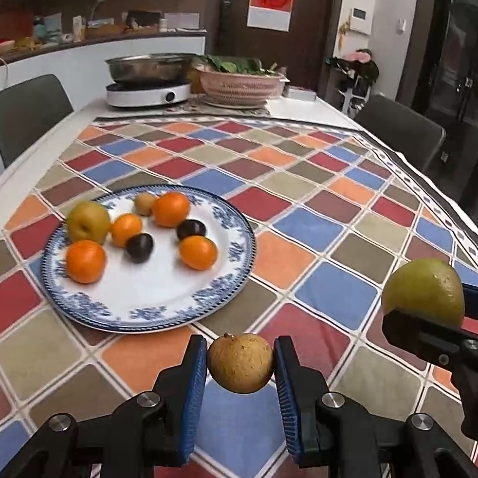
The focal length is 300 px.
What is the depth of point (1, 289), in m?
0.23
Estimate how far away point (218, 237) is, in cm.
31.1
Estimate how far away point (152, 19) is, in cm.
142.5
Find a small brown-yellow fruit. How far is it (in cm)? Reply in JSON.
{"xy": [240, 362], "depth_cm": 10.5}
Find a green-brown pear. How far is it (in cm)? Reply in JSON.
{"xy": [424, 291], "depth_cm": 12.6}
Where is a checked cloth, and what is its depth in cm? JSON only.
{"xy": [312, 240], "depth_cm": 33.2}
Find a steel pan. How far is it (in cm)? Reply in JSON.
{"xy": [149, 82], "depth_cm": 65.7}
